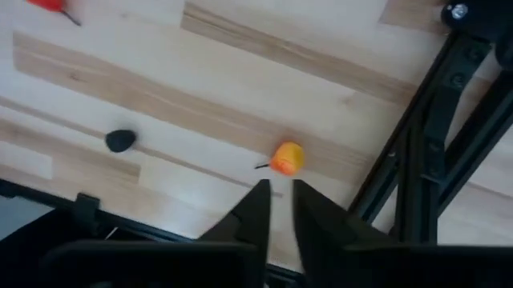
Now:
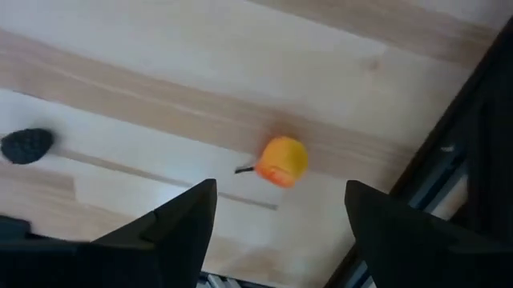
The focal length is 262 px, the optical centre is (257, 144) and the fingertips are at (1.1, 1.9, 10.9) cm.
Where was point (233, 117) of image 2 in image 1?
[257, 129]
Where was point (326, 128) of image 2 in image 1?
[317, 139]
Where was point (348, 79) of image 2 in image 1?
[330, 109]
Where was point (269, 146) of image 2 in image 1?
[280, 148]
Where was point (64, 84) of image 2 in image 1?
[152, 102]
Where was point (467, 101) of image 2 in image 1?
[403, 126]
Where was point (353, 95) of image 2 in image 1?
[333, 119]
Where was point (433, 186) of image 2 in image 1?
[384, 183]
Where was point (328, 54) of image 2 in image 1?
[317, 93]
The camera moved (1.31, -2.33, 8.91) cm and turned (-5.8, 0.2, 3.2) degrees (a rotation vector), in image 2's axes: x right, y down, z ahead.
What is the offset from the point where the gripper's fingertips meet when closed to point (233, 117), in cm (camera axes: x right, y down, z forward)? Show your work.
In image 1: (257, 129)
Lens distortion: small
Corrected for the turn = (257, 129) rotated by (5.8, -0.2, -3.2) degrees = (254, 102)
Shift in x = 254 - 233 = 21 px
Pixels from centre = 254 - 257 = -3 px
Depth = (focal length * move right - pixels from centre * move ahead) / shift = (262 * 1.31 - (-3) * 8.91) / 21 = (343.22 - (-26.73)) / 21 = 369.95 / 21 = 17.6 cm
Right of the camera = (x - centre x) * depth / focal length = (233 - 257) * 17.6 / 262 = -1.6 cm
Down from the camera = (y - centre y) * depth / focal length = (117 - 144) * 17.6 / 262 = -1.8 cm
From the fingertips = (right, down, depth) - fingertips = (-1.6, -1.8, 17.6) - (1.1, 1.9, 10.9) = (-2.7, -3.7, 6.7) cm
Between the fingers? no
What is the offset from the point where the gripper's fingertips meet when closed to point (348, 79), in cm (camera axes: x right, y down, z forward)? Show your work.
In image 1: (330, 109)
Lens distortion: small
Corrected for the turn = (330, 109) rotated by (5.8, -0.2, -3.2) degrees = (328, 77)
Shift in x = 328 - 348 = -20 px
Pixels from centre = 328 - 257 = 71 px
Depth = (focal length * move right - pixels from centre * move ahead) / shift = (262 * 1.31 - 71 * 8.91) / (-20) = (343.22 - 632.61) / (-20) = -289.39 / (-20) = 14.5 cm
Right of the camera = (x - centre x) * depth / focal length = (348 - 257) * 14.5 / 262 = 5.0 cm
Down from the camera = (y - centre y) * depth / focal length = (79 - 144) * 14.5 / 262 = -3.6 cm
From the fingertips = (right, down, depth) - fingertips = (5.0, -3.6, 14.5) - (1.1, 1.9, 10.9) = (3.9, -5.5, 3.6) cm
Between the fingers? no
